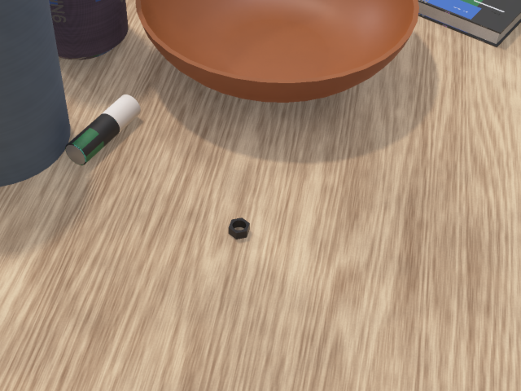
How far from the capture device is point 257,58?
53.9 centimetres

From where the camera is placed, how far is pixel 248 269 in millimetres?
425

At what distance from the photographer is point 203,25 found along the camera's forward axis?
55.7 centimetres

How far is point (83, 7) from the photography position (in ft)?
1.667

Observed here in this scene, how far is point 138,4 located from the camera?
19.99 inches

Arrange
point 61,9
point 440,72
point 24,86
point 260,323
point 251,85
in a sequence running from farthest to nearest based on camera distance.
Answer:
point 440,72 > point 61,9 > point 251,85 > point 24,86 > point 260,323

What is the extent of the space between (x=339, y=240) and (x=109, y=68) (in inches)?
7.57

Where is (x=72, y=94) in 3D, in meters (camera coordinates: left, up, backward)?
(0.111, 0.059, -0.516)

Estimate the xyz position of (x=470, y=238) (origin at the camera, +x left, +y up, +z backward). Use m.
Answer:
(-0.107, -0.022, -0.443)

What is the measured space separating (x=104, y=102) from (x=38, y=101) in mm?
74

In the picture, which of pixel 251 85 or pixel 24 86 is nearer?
pixel 24 86

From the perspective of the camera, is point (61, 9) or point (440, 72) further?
point (440, 72)

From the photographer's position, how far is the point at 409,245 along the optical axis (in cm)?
43.8

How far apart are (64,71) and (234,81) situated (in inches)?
4.96

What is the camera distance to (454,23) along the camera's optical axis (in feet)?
1.877

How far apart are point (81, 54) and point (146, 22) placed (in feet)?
0.172

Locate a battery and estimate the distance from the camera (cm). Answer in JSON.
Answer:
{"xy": [102, 129], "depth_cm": 47.5}

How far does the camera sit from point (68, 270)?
0.421 metres
